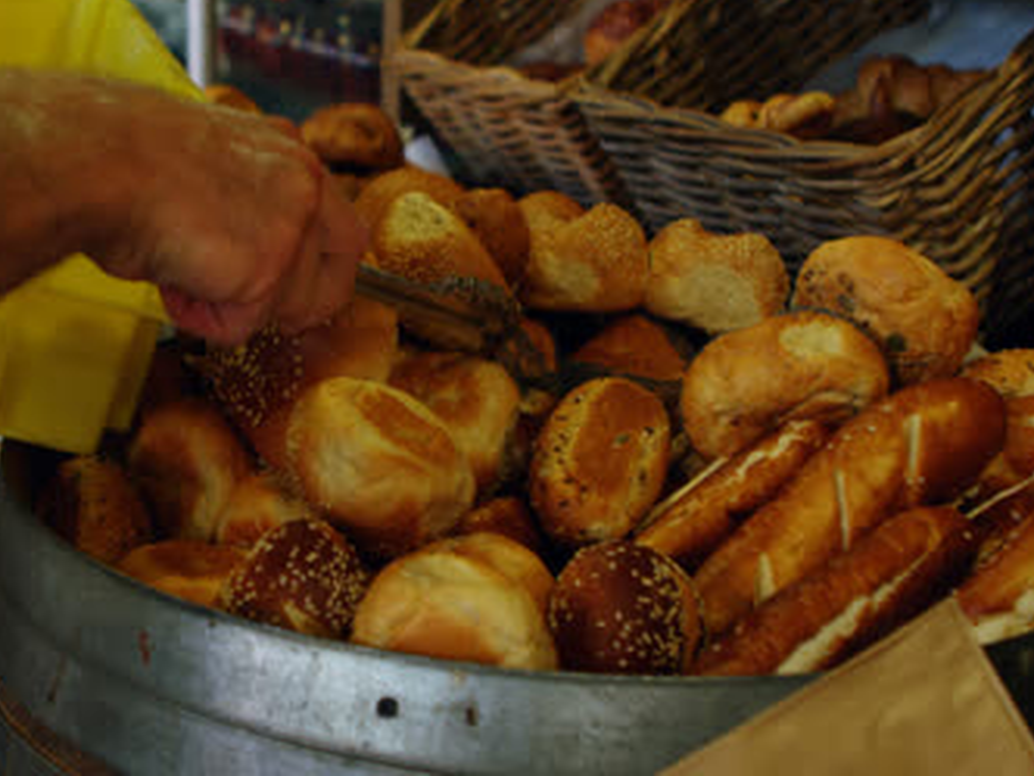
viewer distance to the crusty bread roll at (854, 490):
0.697m
